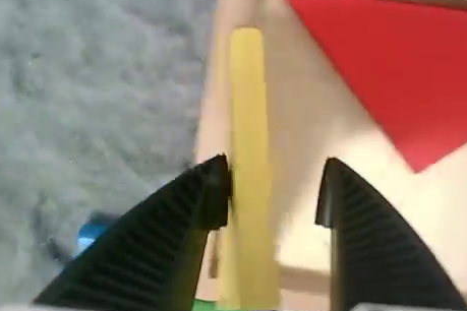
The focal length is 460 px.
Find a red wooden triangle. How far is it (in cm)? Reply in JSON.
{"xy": [438, 73], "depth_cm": 12.4}
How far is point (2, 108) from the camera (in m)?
0.151
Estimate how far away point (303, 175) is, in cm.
14.7
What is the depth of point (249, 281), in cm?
10.7
